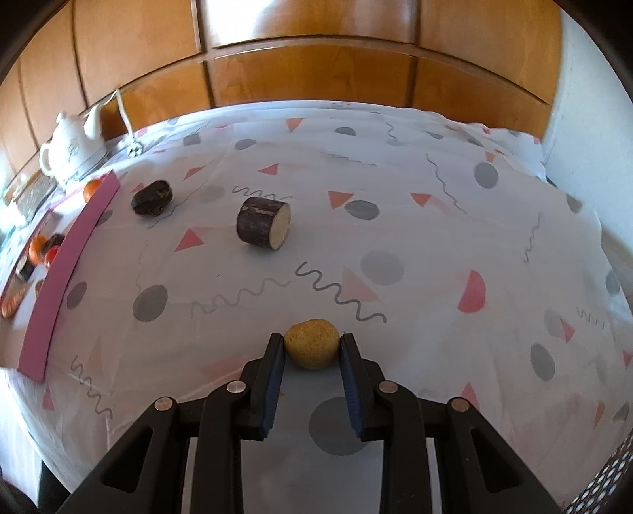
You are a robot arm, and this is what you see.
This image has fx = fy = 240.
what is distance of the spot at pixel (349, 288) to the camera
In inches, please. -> 6.0
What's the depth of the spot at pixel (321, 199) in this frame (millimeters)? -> 215
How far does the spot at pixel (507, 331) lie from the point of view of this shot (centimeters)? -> 12.5
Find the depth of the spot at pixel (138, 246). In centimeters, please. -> 18.3
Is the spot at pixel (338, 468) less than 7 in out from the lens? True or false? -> True.
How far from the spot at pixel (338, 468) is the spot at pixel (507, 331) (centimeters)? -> 13.9
